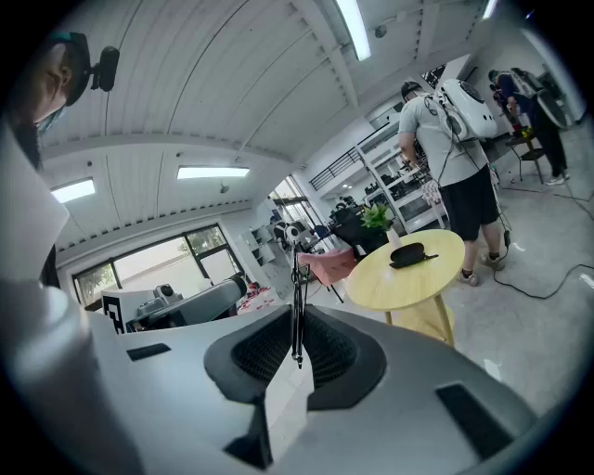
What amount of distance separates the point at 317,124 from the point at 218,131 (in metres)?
2.05

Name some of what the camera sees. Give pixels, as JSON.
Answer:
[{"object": "glasses", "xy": [407, 255]}]

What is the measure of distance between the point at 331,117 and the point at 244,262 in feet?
12.89

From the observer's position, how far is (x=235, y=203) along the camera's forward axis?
3788mm

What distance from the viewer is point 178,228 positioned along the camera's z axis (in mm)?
2544

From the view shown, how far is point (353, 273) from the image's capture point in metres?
0.81

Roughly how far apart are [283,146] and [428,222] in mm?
3101

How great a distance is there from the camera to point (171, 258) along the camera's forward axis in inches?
94.56

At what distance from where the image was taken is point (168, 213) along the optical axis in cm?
226.9

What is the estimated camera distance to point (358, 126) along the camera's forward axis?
6150 millimetres

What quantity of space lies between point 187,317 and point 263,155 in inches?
112.81

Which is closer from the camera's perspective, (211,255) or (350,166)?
(211,255)

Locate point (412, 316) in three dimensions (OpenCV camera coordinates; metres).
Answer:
(0.704, 0.489, 0.653)

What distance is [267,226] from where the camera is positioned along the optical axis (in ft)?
11.18

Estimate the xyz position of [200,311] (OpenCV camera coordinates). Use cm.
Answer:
(-8.9, 6.8, 10.5)

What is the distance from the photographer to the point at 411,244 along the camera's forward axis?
1.861ft

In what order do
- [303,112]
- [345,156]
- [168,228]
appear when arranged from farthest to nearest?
[345,156] → [168,228] → [303,112]
